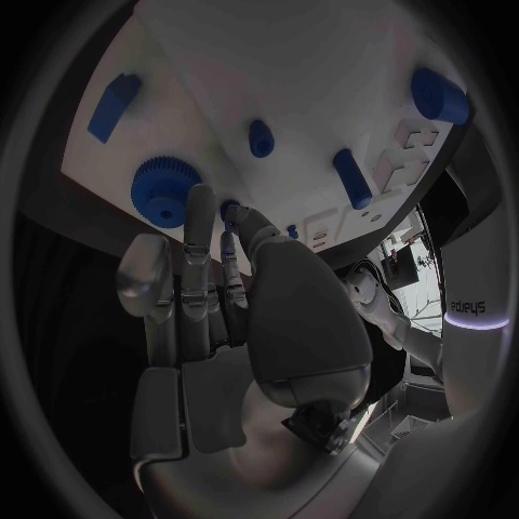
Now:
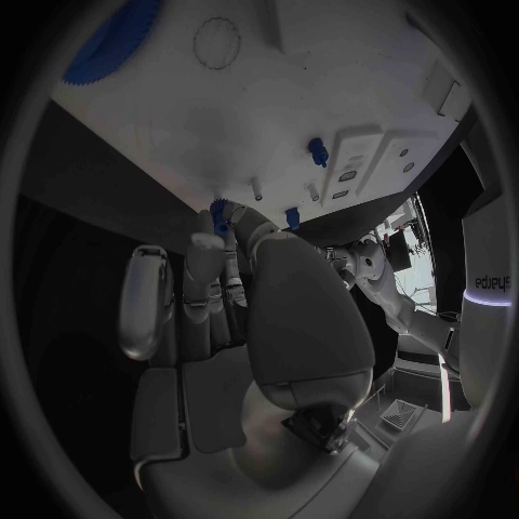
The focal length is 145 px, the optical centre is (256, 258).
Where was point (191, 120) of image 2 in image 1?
[219, 231]
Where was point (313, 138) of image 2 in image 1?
[288, 225]
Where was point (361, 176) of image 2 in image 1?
[333, 232]
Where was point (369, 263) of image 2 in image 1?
[357, 290]
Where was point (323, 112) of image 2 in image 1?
[292, 215]
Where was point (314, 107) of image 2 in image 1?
[285, 215]
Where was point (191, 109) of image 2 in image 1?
[219, 228]
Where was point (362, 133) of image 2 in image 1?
[323, 216]
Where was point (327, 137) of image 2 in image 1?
[298, 223]
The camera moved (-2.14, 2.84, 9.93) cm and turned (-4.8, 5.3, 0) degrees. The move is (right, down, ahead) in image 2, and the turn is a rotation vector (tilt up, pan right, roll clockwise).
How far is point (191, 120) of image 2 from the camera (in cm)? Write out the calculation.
Match in image 1: (219, 231)
Lens distortion: too large to triangulate
Depth ≈ 7.1 cm
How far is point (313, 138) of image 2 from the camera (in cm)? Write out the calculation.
Match in image 1: (288, 225)
Lens distortion: too large to triangulate
Depth ≈ 10.5 cm
